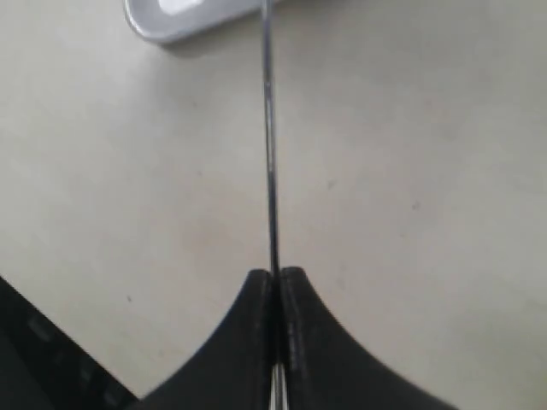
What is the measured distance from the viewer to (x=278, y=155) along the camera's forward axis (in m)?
0.22

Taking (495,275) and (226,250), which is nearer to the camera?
(495,275)

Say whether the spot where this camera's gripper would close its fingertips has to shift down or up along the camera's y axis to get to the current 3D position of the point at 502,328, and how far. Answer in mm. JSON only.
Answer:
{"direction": "down", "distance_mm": 23}

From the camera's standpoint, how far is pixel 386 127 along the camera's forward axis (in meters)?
0.19

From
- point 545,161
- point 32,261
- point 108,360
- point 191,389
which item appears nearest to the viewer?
point 191,389

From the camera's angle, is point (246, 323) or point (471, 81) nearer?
point (246, 323)

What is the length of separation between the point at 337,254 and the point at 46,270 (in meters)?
0.22

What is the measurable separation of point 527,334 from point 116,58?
269 mm

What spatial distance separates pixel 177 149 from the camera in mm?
250

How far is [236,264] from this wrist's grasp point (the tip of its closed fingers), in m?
0.11

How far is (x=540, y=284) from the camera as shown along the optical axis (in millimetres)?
165

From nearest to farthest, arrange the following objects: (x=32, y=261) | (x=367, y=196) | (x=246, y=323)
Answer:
1. (x=246, y=323)
2. (x=367, y=196)
3. (x=32, y=261)

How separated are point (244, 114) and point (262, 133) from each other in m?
0.02

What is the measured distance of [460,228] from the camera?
0.18 m

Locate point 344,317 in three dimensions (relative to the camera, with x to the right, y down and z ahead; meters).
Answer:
(0.034, 0.061, 0.199)

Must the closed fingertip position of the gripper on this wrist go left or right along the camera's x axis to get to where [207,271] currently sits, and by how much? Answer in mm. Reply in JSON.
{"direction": "left", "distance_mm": 38}

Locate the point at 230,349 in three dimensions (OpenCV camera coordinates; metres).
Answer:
(-0.008, 0.030, 0.077)

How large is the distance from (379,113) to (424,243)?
0.06 meters

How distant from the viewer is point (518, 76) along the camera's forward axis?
171mm

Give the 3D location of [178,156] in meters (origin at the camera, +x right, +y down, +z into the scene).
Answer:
(-0.056, -0.018, 0.250)

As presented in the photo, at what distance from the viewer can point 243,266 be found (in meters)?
0.23

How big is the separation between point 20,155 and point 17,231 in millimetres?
57

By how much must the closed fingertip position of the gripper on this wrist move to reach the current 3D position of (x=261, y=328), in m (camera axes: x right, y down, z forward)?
(-0.004, -0.005, -0.035)

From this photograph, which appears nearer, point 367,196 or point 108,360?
point 367,196

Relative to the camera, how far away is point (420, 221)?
7.31 inches

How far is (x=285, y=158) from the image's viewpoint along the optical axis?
21.7cm

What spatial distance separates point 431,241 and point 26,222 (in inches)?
11.03
